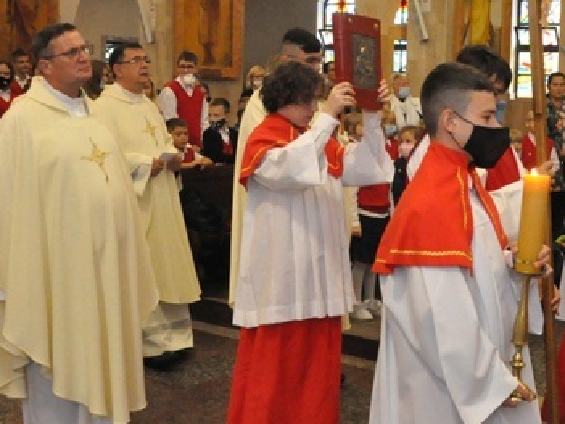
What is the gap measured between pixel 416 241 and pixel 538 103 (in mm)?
1528

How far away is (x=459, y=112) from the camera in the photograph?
274 cm

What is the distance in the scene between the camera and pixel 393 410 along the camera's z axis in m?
2.79

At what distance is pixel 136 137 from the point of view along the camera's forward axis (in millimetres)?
5935

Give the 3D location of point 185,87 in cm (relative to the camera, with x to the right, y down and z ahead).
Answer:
(-96, -124, 965)

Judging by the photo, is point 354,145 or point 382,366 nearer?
point 382,366

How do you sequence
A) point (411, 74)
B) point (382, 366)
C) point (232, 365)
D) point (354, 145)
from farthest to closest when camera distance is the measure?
point (411, 74)
point (232, 365)
point (354, 145)
point (382, 366)

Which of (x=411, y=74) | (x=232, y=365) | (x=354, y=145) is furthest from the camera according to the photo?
(x=411, y=74)

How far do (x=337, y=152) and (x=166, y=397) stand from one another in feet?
5.95

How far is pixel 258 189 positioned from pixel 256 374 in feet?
2.71

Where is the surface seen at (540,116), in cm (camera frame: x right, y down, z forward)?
(106, -39, 387)

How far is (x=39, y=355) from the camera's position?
399 cm

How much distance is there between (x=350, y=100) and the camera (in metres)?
3.68

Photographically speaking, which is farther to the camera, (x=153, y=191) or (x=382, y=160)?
(x=153, y=191)

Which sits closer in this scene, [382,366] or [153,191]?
[382,366]

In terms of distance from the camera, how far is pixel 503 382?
8.44 feet

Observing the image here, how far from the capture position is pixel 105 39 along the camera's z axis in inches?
765

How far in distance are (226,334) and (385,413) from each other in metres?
3.97

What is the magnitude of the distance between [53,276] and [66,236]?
0.18m

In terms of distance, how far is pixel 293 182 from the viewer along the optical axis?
3998mm

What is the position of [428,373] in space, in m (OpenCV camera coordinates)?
(0.42, 0.46, 2.70)

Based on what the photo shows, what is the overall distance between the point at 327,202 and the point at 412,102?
5.72m

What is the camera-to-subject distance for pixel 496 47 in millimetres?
9509
